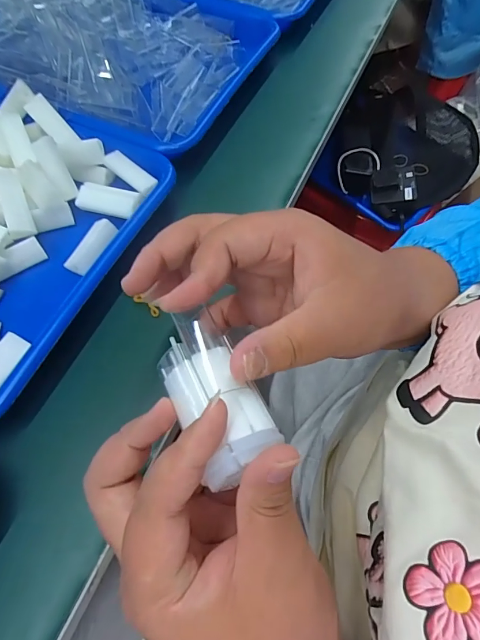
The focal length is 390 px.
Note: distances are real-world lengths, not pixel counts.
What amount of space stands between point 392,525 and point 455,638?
40 millimetres

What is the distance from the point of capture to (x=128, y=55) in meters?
0.375

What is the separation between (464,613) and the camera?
13.8 cm

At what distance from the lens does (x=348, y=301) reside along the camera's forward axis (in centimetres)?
19.5

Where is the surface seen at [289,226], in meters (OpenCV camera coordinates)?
(0.025, -0.047, 0.197)

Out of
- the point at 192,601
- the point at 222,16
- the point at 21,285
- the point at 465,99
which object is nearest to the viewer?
the point at 192,601

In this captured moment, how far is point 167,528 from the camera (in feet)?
0.476

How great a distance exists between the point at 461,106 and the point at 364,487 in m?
1.380

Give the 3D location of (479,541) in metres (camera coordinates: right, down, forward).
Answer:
(0.091, 0.084, 0.149)

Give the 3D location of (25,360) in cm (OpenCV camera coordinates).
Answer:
(-12.7, 2.4, 23.3)

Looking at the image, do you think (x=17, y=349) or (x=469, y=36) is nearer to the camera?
(x=17, y=349)

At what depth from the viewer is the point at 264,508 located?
0.154 meters

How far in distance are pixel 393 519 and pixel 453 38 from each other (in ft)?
4.856

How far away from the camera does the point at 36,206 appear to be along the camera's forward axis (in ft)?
0.954

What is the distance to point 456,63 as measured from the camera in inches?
46.99

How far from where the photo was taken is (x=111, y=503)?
173mm

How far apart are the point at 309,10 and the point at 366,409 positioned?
17.88 inches

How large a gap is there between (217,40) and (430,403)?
41.5cm

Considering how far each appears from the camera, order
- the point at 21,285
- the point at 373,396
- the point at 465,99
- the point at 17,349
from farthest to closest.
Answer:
the point at 465,99, the point at 373,396, the point at 21,285, the point at 17,349

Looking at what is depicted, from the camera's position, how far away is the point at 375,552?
0.208m

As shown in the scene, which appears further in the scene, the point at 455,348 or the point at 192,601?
the point at 455,348

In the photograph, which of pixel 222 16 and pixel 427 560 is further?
pixel 222 16

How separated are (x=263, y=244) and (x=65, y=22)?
35.1cm
